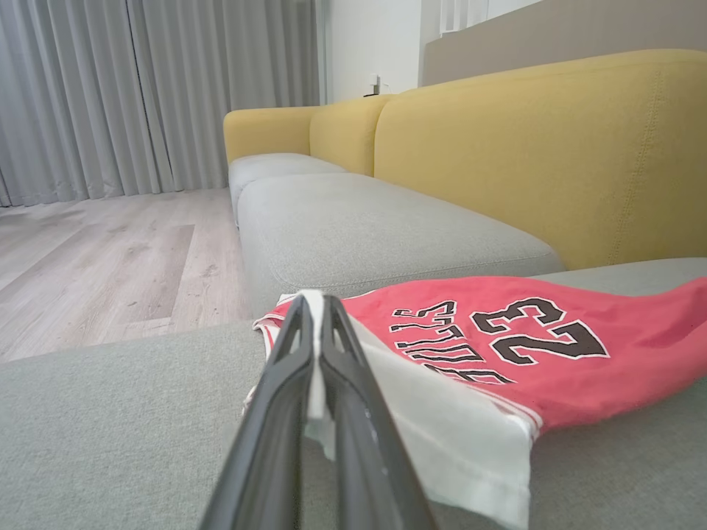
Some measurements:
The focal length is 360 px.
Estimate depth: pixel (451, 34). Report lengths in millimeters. 1549 mm
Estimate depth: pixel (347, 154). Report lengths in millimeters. 1858 mm
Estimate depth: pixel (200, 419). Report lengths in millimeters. 237 mm
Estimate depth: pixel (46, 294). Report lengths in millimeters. 1237 mm
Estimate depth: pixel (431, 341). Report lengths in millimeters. 322 mm
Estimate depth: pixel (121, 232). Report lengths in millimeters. 2014 mm
